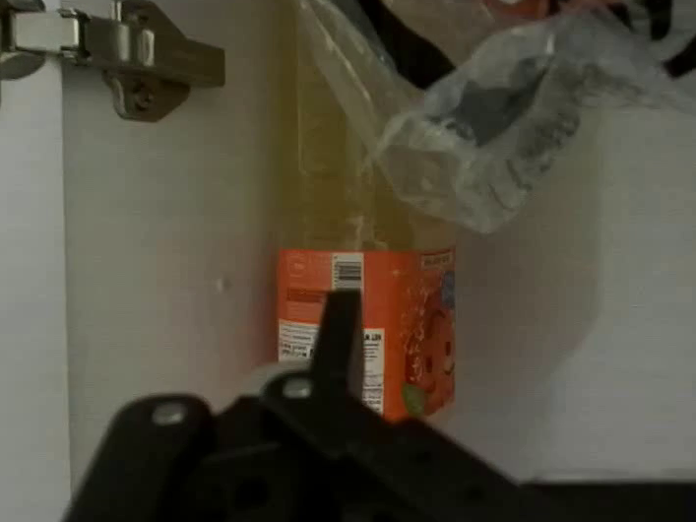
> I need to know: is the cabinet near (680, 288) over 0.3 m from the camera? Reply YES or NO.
YES
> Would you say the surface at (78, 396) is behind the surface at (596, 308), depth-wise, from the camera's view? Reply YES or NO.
NO
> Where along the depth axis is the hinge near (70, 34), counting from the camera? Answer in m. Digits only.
0.265
